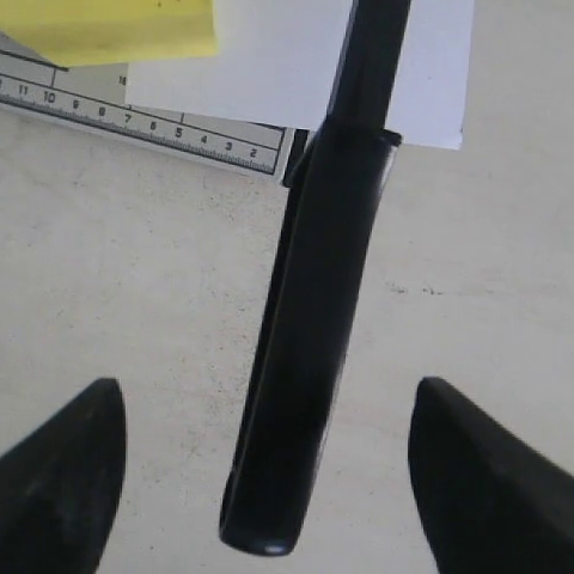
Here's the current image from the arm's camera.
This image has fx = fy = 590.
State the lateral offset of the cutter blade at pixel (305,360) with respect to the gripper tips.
Right 0.6 cm.

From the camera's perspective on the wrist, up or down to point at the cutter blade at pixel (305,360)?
Up.

